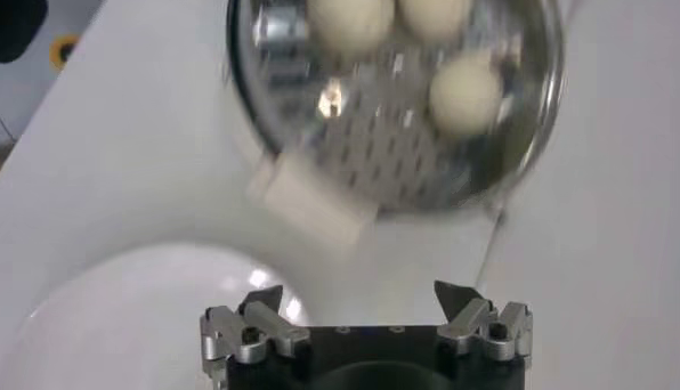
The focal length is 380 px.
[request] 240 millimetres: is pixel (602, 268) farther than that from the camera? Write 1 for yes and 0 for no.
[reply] 1
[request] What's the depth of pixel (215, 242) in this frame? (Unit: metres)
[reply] 0.432 metres.
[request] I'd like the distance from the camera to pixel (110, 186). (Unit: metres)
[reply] 0.395 metres.
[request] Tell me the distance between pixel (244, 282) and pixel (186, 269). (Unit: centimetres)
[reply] 6.4 centimetres.
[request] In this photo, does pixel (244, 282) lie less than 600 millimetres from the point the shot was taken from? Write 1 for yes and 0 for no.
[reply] 1
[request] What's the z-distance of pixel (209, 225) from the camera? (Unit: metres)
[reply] 0.431 metres.
